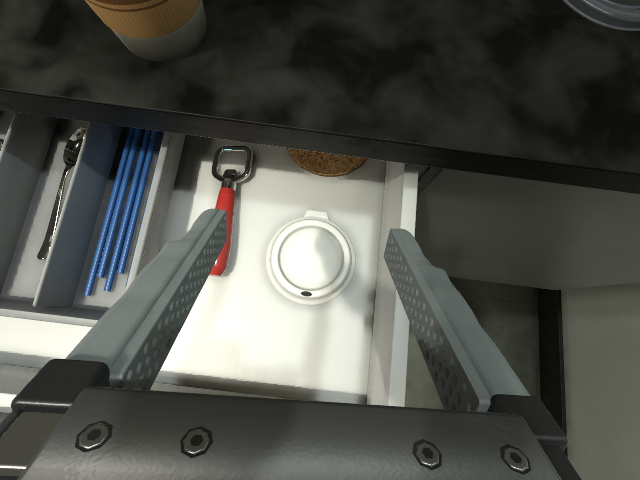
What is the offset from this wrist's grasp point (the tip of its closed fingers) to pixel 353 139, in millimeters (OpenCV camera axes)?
(28, -63, 48)

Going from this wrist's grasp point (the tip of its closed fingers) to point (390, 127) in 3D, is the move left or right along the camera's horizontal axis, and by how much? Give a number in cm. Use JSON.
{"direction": "right", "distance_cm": 5.2}

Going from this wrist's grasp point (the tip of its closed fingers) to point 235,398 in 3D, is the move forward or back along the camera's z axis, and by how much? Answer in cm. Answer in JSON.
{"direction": "back", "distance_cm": 10.9}

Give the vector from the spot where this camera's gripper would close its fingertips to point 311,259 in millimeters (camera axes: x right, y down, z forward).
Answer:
(-2, 22, 155)

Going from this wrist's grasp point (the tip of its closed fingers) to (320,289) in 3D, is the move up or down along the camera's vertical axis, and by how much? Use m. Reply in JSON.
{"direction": "down", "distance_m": 0.050}

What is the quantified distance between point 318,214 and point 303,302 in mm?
90

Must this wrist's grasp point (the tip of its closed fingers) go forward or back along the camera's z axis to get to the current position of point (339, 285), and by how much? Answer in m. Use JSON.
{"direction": "forward", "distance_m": 0.147}

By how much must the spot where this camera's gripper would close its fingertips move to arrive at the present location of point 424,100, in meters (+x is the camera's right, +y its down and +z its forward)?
(0.076, -0.090, 0.053)

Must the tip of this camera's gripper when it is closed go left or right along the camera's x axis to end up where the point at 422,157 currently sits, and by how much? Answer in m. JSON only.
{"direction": "right", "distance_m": 0.077}

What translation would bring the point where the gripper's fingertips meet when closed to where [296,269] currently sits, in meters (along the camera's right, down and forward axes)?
(-0.017, 0.031, 0.152)

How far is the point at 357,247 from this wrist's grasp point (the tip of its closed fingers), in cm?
17.8

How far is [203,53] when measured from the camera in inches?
8.71

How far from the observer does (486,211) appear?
1.371ft

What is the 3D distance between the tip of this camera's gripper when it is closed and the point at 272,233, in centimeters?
17.6

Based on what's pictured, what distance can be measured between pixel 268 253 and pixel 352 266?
8.4 cm

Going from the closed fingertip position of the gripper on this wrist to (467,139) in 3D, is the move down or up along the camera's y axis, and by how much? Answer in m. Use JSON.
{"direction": "up", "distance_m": 0.063}

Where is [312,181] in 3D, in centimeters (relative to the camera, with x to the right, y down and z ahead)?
(-0.8, -6.2, 35.3)

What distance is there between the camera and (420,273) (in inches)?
5.09

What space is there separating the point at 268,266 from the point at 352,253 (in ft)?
0.276

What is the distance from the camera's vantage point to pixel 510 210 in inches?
15.95
